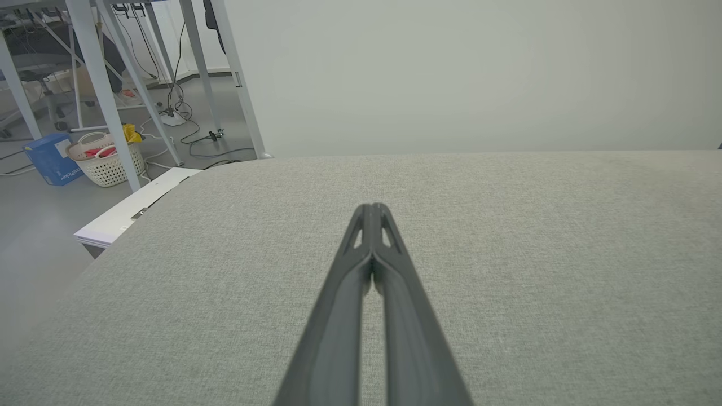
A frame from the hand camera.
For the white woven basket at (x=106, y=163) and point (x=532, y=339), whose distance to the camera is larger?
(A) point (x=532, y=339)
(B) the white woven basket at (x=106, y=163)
B
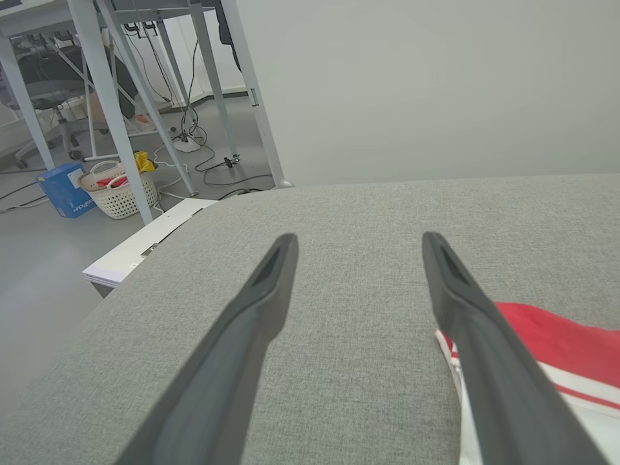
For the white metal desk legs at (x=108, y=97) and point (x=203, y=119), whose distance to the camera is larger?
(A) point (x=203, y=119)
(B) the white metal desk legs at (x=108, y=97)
A
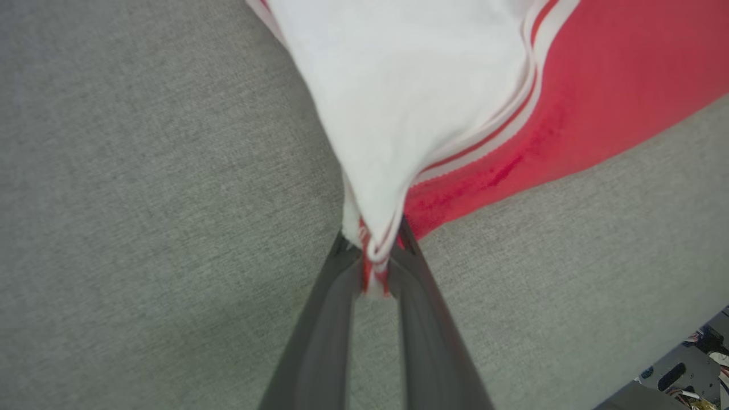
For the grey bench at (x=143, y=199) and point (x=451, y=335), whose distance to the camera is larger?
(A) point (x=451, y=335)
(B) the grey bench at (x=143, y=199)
B
